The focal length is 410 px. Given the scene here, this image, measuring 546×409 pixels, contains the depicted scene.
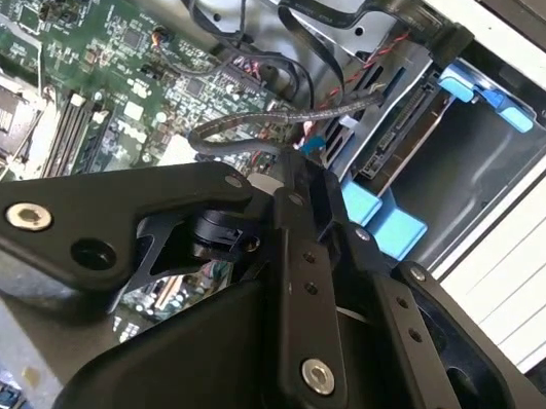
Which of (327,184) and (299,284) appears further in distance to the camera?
(327,184)

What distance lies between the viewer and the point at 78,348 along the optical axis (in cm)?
6.7

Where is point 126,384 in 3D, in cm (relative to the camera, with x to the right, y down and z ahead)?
(-2.1, 2.6, 6.0)

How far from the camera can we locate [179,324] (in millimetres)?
74

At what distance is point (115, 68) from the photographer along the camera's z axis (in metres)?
0.331

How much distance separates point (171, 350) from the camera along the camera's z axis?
0.225ft

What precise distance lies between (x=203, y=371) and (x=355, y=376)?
0.031m

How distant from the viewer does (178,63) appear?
324 mm

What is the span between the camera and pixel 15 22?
324 mm

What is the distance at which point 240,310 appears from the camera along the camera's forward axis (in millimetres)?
83

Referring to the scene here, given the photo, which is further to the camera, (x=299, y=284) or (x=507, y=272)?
(x=507, y=272)

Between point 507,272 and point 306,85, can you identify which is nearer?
point 306,85

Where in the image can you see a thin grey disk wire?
[246, 117]

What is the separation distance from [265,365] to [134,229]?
0.119ft

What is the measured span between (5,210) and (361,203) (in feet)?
0.551

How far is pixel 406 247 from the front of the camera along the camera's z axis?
222 millimetres

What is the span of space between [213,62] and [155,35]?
0.151ft

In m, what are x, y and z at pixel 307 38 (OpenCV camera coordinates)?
(0.019, -0.091, 0.219)
